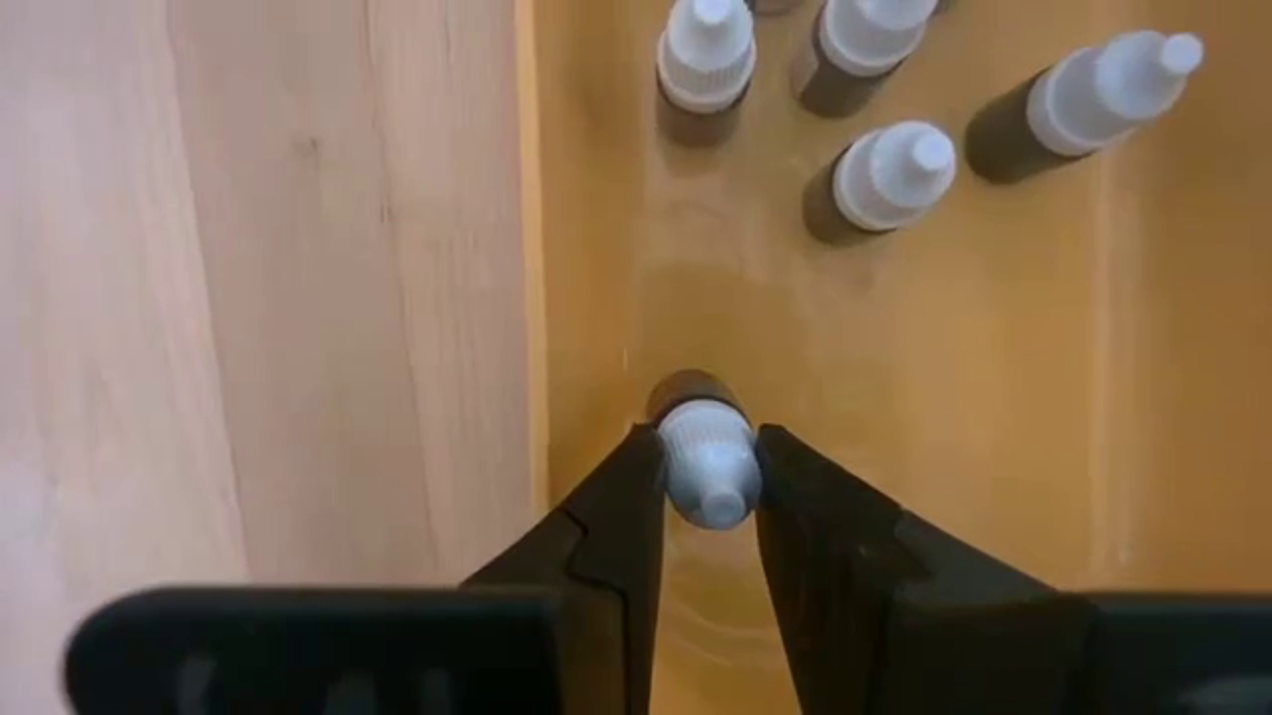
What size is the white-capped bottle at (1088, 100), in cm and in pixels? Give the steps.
Real size ≈ 4.6 cm
Endpoints: (969, 160), (1202, 43)
Size in pixels = √((1202 − 969)² + (160 − 43)²) = 261 px
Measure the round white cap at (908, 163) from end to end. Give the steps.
Real size ≈ 2.1 cm
Endpoints: (841, 212), (946, 137)
Size in pixels = √((946 − 841)² + (212 − 137)²) = 129 px
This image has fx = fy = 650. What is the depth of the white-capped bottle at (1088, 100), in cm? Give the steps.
Depth = focal length × real size / size in pixels = 650 × 4.6 / 261 = 11.5 cm
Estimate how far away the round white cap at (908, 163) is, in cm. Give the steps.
Depth = focal length × real size / size in pixels = 650 × 2.1 / 129 = 10.6 cm
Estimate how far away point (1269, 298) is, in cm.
11.8
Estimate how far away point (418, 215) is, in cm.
15.0
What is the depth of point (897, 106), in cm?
14.2
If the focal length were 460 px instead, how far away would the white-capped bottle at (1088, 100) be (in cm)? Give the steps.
Depth = focal length × real size / size in pixels = 460 × 4.6 / 261 = 8.1 cm
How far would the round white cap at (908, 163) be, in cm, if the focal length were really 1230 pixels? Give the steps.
Depth = focal length × real size / size in pixels = 1230 × 2.1 / 129 = 20.0 cm
